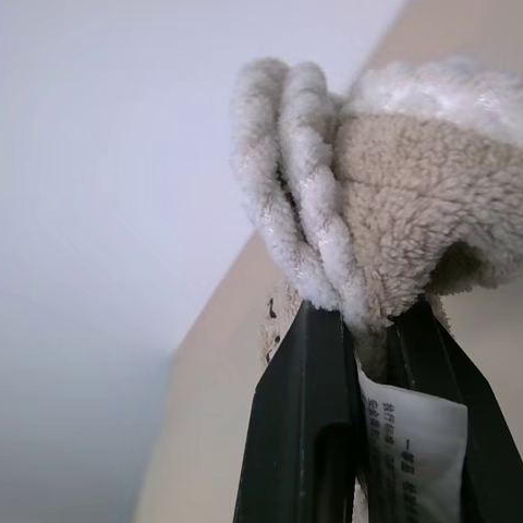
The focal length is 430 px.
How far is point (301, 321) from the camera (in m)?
0.07
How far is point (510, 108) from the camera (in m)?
0.06
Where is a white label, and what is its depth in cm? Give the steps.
Position in the image: (417, 430)
Edges: (368, 446), (465, 446)
Apparent size = 465 − 368 = 97 px
Physical size ≈ 1.3 cm
Depth = focal length × physical size / apparent size = 430 × 1.3 / 97 = 5.8 cm
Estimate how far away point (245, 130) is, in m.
0.08
